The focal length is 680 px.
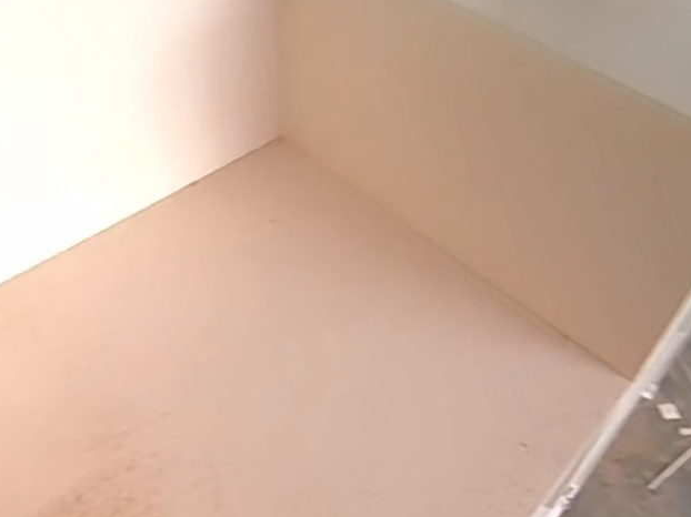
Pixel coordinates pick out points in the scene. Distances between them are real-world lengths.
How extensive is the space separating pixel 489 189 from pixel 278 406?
30.3 cm

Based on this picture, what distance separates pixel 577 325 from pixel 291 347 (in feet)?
0.924

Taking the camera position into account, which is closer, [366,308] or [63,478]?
[63,478]

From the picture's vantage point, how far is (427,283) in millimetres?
719

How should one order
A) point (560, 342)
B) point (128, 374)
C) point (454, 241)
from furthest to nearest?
point (454, 241) > point (560, 342) > point (128, 374)

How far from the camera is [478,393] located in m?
0.632

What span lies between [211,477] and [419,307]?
10.37 inches

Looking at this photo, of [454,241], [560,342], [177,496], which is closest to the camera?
[177,496]

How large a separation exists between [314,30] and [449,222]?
0.848 feet

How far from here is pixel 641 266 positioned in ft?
1.916

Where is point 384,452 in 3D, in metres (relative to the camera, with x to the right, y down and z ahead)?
(0.035, 0.167, 0.597)

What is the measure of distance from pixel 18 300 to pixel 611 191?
0.564 meters

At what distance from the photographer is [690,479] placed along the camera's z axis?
61.66 inches

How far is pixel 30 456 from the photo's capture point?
55.9cm

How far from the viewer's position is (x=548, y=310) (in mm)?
682

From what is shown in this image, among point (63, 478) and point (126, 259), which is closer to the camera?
point (63, 478)

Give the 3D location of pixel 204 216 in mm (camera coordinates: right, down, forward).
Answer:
(-156, -47, 760)

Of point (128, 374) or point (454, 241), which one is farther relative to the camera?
point (454, 241)

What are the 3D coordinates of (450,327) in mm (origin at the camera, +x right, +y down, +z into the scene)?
(106, 69, 684)

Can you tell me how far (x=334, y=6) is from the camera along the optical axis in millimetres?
711

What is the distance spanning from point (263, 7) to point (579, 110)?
0.358 metres

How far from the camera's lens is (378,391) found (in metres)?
0.638

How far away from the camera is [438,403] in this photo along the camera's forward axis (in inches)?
24.76
